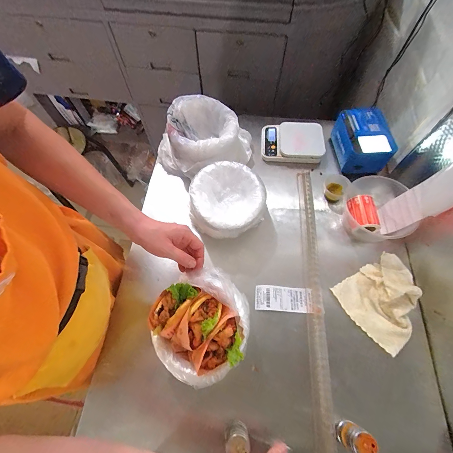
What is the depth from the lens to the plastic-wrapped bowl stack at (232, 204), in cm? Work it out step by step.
Opposite edges: (189, 199), (266, 199)
Real span across the line of sight ≈ 19.8 cm
Span in the image = 266 - 189 = 77 px
Focal length ≈ 250 px
Distance from the camera = focal length · real span / span in the image = 250 · 19.8 / 77 = 64.3 cm
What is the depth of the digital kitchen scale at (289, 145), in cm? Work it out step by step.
Opposite edges: (260, 141), (325, 143)
Real span across the line of sight ≈ 19.8 cm
Span in the image = √((325 - 260)² + (143 - 141)²) = 65 px
Distance from the camera = focal length · real span / span in the image = 250 · 19.8 / 65 = 76.2 cm
